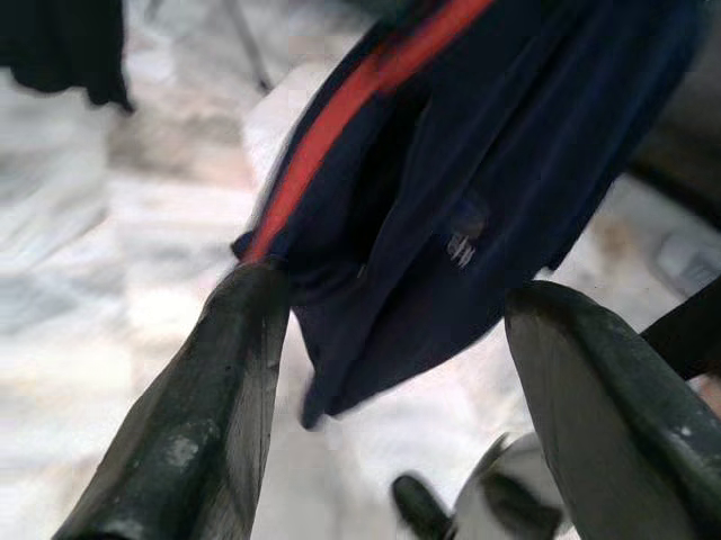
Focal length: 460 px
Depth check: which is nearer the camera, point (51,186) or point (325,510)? point (325,510)
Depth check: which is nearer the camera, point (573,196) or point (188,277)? point (573,196)
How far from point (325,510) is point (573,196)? 0.676 m
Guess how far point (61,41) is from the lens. 0.839 m
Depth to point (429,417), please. 0.849 m
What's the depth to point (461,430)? 0.851 m
